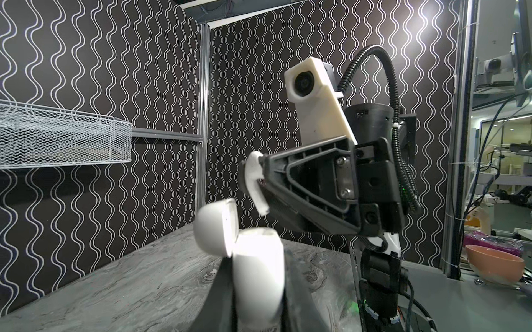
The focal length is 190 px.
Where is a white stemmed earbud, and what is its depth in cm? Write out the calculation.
Location: (254, 178)
Opposite edges: (252, 151), (259, 214)
Size in pixels = √((259 - 252)² + (214 - 151)²) = 63 px
Real size ≈ 3.7 cm
Depth = focal length · real size / size in pixels = 190 · 3.7 / 63 = 11.2 cm
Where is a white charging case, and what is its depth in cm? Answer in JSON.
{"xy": [258, 267], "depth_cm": 6.8}
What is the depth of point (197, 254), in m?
0.647
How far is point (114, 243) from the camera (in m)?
0.627
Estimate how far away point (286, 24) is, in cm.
80.2
